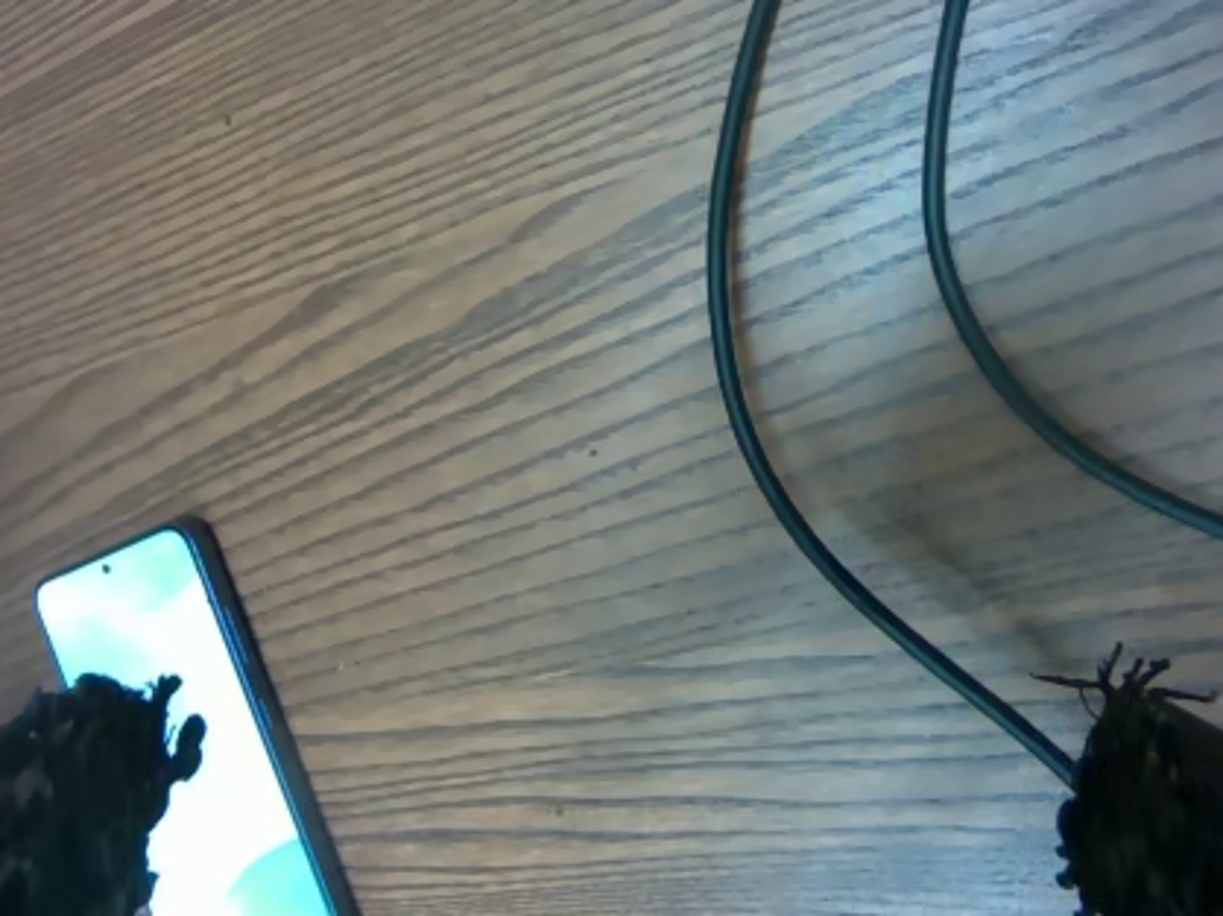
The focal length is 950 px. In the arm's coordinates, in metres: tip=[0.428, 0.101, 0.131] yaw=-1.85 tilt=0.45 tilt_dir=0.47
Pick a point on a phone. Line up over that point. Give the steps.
Phone: pixel (144, 613)
Where the gripper would land: (819, 476)
Error right in the image: about -0.204 m
Error up in the image: about -0.057 m
Image right, in the arm's axes = (cos(yaw), sin(yaw)) = (cos(-1.85), sin(-1.85)) = (-0.276, -0.961)
Image up, in the arm's axes = (-sin(yaw), cos(yaw)) = (0.961, -0.276)
Move = error right * image right + error up * image up = -0.204 * (-0.276, -0.961) + (-0.057) * (0.961, -0.276) = (0.002, 0.212) m
Goal = tip + move = (0.428, 0.101) + (0.002, 0.212) = (0.430, 0.313) m
Length of the move = sqrt(0.002^2 + 0.212^2) = 0.212 m
Already lined up (within 0.02 m)? 0.212 >= 0.02, so no
